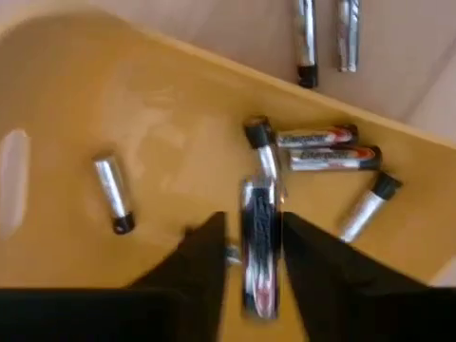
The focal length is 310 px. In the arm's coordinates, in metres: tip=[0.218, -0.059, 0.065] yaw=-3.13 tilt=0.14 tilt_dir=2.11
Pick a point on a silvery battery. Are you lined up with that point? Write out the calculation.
Silvery battery: pixel (258, 237)
Going straight down, the gripper lands at: (254, 227)
Offset right in the picture ≈ 0.001 m
Offset up in the picture ≈ 0.002 m
Picture right, in the arm's axes = (cos(yaw), sin(yaw)) = (cos(-3.13), sin(-3.13)) = (-1.000, -0.012)
Picture up, in the arm's axes = (-sin(yaw), cos(yaw)) = (0.012, -1.000)
Move = offset right × picture right + offset up × picture up = 0.001 × (-1.000, -0.012) + 0.002 × (0.012, -1.000) = (-0.001, -0.002) m
Target = tip + move = (0.218, -0.059) + (-0.001, -0.002) = (0.217, -0.061) m
Length of the move = √((-0.001)² + (-0.002)²) = 0.002 m
Lined up (within 0.02 m)? 0.002 < 0.02, so yes
